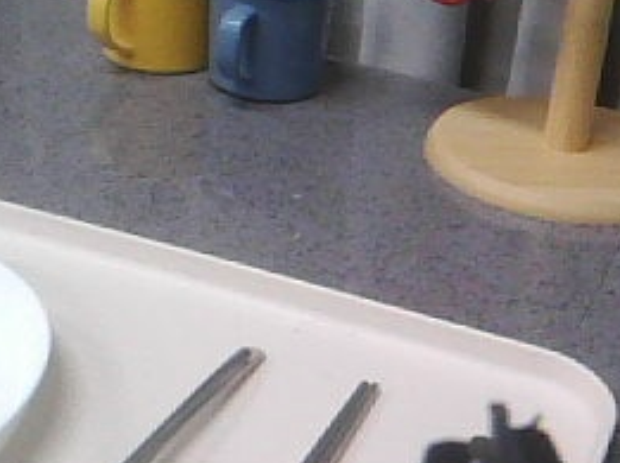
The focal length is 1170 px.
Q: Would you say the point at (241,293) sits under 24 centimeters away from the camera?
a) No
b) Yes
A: a
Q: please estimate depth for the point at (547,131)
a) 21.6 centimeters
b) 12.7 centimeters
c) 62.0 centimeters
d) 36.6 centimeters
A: c
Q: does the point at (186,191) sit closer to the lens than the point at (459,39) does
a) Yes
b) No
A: a
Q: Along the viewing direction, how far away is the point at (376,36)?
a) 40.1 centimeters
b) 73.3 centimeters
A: b
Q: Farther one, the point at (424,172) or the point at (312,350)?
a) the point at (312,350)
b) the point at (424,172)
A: b
